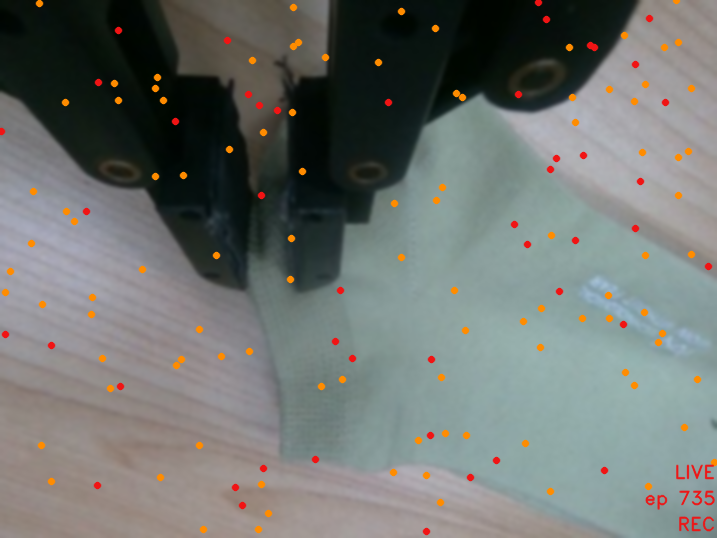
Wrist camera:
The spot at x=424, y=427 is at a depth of 5.0 inches.
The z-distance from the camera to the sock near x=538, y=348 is 4.9 inches.
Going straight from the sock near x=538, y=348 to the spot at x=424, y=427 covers 1.4 inches.
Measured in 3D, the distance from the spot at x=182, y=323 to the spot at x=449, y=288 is 2.7 inches.
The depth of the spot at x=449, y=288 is 4.4 inches.
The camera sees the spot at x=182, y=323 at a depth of 5.0 inches.
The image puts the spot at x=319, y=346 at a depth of 4.4 inches.
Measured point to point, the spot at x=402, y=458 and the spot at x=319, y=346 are 1.7 inches apart.
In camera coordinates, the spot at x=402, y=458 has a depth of 5.2 inches.
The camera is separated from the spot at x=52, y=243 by 4.6 inches.
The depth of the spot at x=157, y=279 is 4.8 inches.
